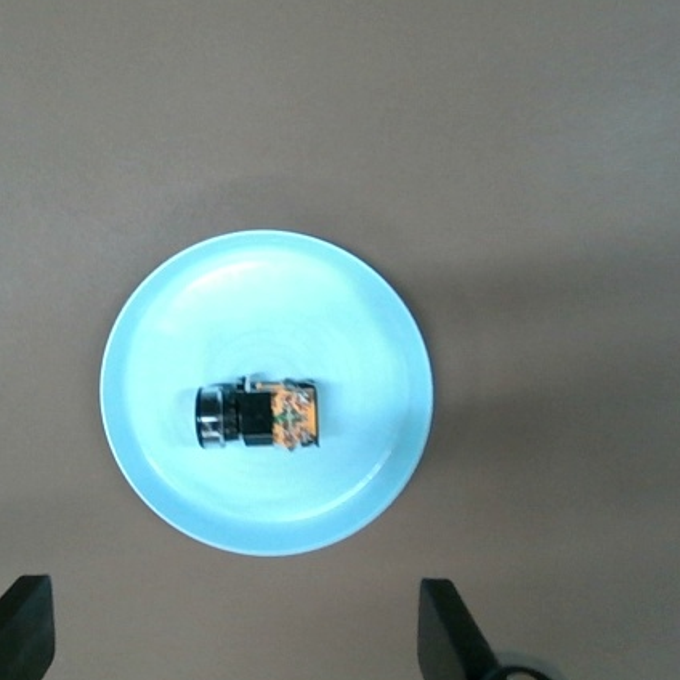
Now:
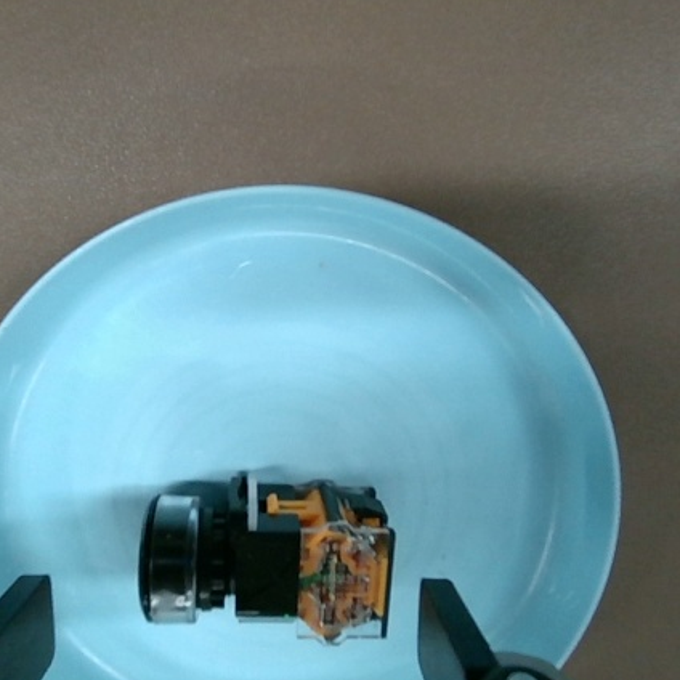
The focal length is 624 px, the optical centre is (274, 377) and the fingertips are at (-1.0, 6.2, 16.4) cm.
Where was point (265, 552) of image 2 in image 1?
[254, 402]
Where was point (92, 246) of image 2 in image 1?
[164, 266]
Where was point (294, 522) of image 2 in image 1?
[268, 389]
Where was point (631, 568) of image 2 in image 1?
[452, 427]
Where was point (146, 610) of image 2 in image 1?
[200, 440]
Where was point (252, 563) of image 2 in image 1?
[248, 409]
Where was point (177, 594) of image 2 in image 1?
[214, 432]
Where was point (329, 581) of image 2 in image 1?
[287, 418]
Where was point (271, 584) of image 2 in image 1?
[258, 419]
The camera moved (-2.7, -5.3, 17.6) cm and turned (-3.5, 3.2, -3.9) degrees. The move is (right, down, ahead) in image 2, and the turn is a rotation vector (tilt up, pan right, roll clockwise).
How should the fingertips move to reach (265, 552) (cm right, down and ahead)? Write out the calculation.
Match in image 1: (254, 402)
Lens distortion: small
Without the rotation = (254, 402) rotated by (3.5, -3.2, 3.9) degrees = (219, 361)
Disparity in y = 361 − 552 = -191 px
Pixels from centre = 361 − 377 = -16 px
Depth = (focal length × move down − pixels from centre × move ahead) / disparity = (624 × (-5.3) − (-16) × 17.6) / (-191) = (-3307.2 − (-281.6)) / (-191) = -3025.6 / (-191) = 15.8 cm
Right of the camera = (x − centre x) × depth / focal length = (265 − 274) × 15.8 / 624 = -0.2 cm
Down from the camera = (y − centre y) × depth / focal length = (552 − 377) × 15.8 / 624 = 4.4 cm
From the fingertips = (right, down, depth) − fingertips = (-0.2, 4.4, 15.8) − (-1.0, 6.2, 16.4) = (0.8, -1.8, -0.6) cm
Between the fingers? maybe
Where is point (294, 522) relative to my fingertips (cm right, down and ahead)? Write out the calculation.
Match in image 1: (268, 389)
Lens distortion: small
Without the rotation = (268, 389) rotated by (3.5, -3.2, 3.9) degrees = (234, 349)
Disparity in y = 349 − 522 = -173 px
Pixels from centre = 349 − 377 = -28 px
Depth = (focal length × move down − pixels from centre × move ahead) / disparity = (624 × (-5.3) − (-28) × 17.6) / (-173) = (-3307.2 − (-492.8)) / (-173) = -2814.4 / (-173) = 16.3 cm
Right of the camera = (x − centre x) × depth / focal length = (294 − 274) × 16.3 / 624 = 0.5 cm
Down from the camera = (y − centre y) × depth / focal length = (522 − 377) × 16.3 / 624 = 3.8 cm
From the fingertips = (right, down, depth) − fingertips = (0.5, 3.8, 16.3) − (-1.0, 6.2, 16.4) = (1.5, -2.4, -0.1) cm
Between the fingers? no
